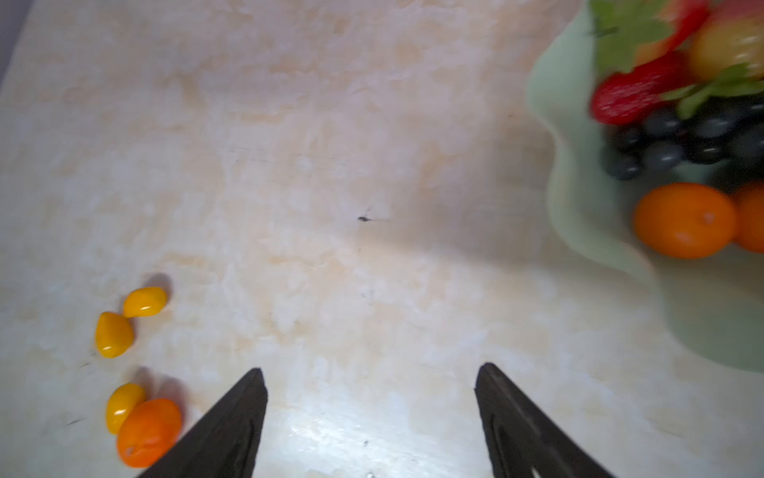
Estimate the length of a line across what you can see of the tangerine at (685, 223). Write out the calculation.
True size: about 4.1 cm
Opposite edges: (685, 183), (685, 258)
Size in the image = 258 - 183 = 75 px
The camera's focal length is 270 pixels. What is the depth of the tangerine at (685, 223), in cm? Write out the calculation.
Depth = focal length * true size / size in the image = 270 * 4.1 / 75 = 14.8 cm
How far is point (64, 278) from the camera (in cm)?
28.6
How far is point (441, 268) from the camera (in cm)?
20.7
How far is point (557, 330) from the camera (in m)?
0.18
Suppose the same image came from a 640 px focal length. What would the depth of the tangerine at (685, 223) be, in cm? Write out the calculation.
Depth = focal length * true size / size in the image = 640 * 4.1 / 75 = 35.0 cm
